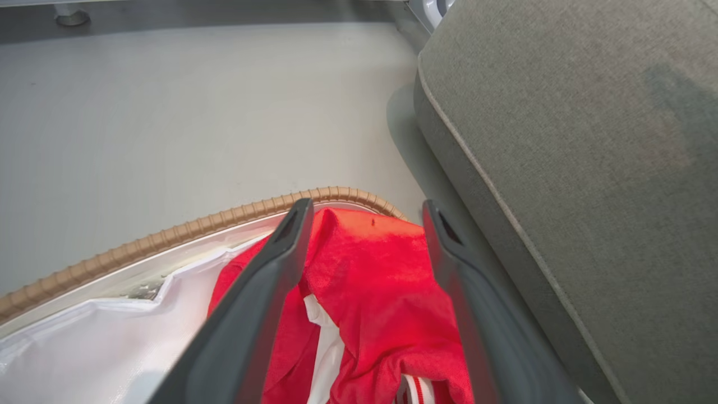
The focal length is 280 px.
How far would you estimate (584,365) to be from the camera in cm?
29.6

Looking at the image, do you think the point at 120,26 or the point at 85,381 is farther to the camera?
the point at 120,26

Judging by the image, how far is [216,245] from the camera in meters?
0.183

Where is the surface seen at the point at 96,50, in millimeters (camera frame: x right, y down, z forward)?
(-343, -182, 332)

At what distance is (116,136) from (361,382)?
0.360m

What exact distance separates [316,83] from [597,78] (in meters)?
0.355

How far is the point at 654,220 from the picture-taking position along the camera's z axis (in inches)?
8.07

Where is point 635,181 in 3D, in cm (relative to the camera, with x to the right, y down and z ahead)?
(21.6, -0.8, 20.9)

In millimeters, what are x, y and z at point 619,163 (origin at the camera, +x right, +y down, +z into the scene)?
(208, -22, 214)

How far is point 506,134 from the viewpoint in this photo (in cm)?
28.2

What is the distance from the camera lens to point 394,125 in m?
0.461

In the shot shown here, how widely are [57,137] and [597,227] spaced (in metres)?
0.550

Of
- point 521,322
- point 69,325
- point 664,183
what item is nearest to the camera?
point 521,322

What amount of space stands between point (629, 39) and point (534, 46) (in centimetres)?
6.6

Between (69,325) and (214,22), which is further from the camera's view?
(214,22)

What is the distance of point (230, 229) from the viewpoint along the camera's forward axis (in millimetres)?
175

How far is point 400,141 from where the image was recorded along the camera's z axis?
451 millimetres

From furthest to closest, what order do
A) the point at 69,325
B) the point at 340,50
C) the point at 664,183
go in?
the point at 340,50 > the point at 664,183 > the point at 69,325

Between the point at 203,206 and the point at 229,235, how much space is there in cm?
15.2

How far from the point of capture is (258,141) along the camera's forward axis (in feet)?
1.184

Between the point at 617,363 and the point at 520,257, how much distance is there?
0.431ft

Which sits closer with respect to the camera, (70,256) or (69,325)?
(69,325)

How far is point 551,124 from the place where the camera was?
24.5 centimetres
